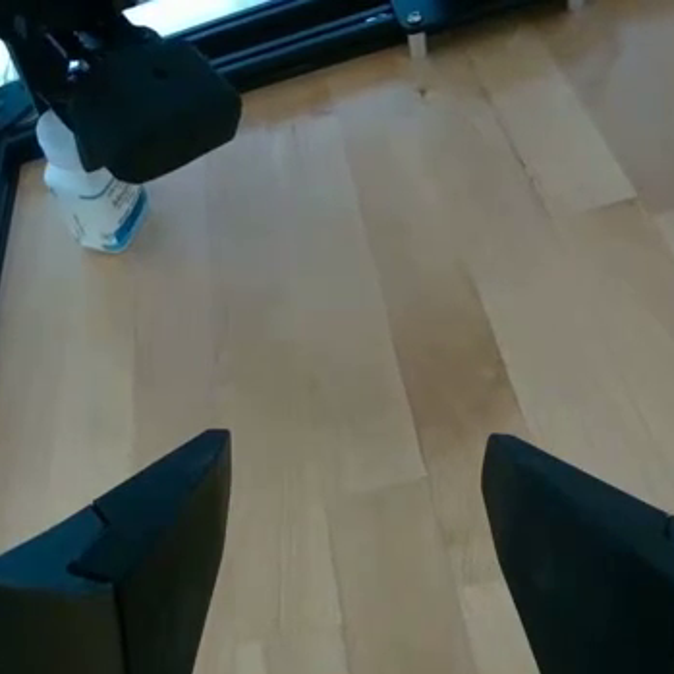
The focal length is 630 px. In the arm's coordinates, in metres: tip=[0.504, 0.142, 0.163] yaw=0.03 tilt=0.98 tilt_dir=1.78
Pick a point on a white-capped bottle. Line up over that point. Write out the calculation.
White-capped bottle: pixel (101, 203)
Going straight down, the gripper lands at: (444, 639)
Error right in the picture ≈ -0.162 m
Error up in the picture ≈ 0.236 m
Picture right, in the arm's axes = (cos(yaw), sin(yaw)) = (cos(0.03), sin(0.03)) = (1.000, 0.030)
Picture up, in the arm's axes = (-sin(yaw), cos(yaw)) = (-0.030, 1.000)
Move = error right × picture right + error up × picture up = -0.162 × (1.000, 0.030) + 0.236 × (-0.030, 1.000) = (-0.169, 0.231) m
New position = tip + move = (0.504, 0.142) + (-0.169, 0.231) = (0.335, 0.373) m
Distance to move = √((-0.169)² + 0.231²) = 0.286 m
Lined up before the move (within 0.02 m)? 0.286 ≥ 0.02, so no
